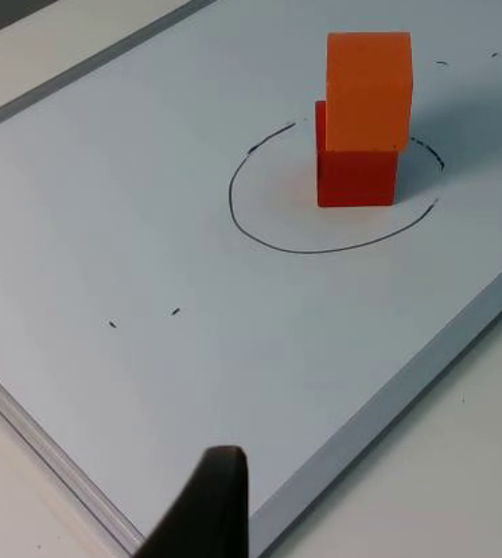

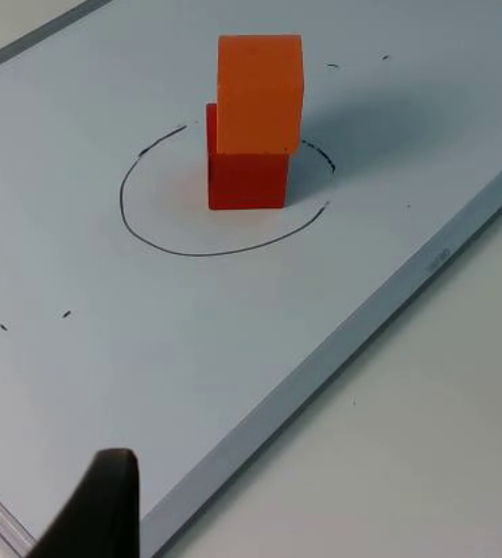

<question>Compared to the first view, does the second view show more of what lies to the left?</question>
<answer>no</answer>
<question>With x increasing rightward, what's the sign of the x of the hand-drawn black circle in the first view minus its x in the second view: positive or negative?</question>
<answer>positive</answer>
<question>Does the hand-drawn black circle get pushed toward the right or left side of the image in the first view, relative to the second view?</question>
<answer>right</answer>
